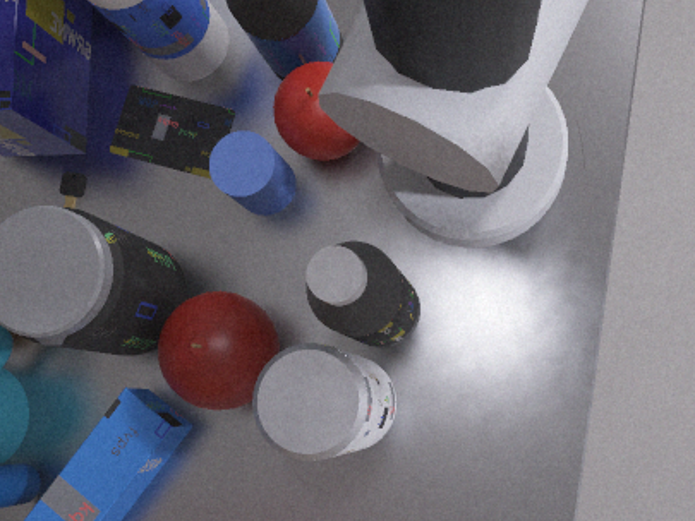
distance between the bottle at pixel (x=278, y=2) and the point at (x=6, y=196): 27.6 cm
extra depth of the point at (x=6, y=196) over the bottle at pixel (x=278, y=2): 13.6 cm
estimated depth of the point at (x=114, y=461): 57.5 cm
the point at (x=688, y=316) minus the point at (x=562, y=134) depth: 74.9 cm
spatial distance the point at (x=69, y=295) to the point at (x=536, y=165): 30.1 cm
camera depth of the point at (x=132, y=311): 54.5 cm
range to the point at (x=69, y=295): 50.7 cm
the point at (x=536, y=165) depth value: 55.8 cm
